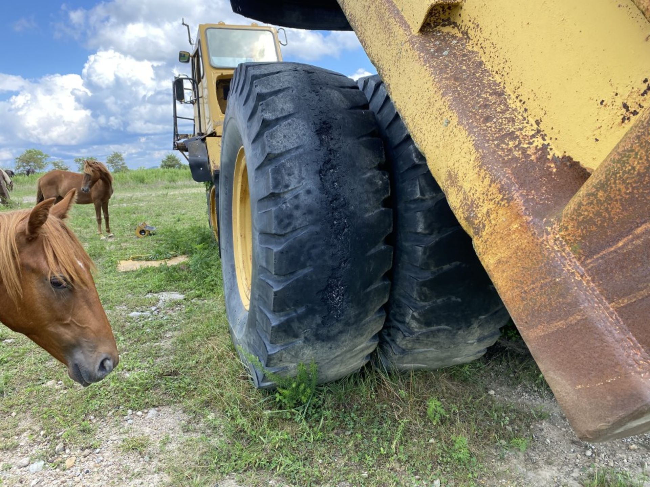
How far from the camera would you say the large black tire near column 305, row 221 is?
Maybe 314.3 centimetres.
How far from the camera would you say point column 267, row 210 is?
Maybe 317.9 centimetres.
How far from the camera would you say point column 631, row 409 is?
Maybe 231.8 centimetres.
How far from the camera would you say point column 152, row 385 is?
Maybe 406.3 centimetres.
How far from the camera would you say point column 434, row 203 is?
Maybe 307.2 centimetres.
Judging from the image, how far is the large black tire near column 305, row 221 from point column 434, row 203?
roughly 72.4 centimetres
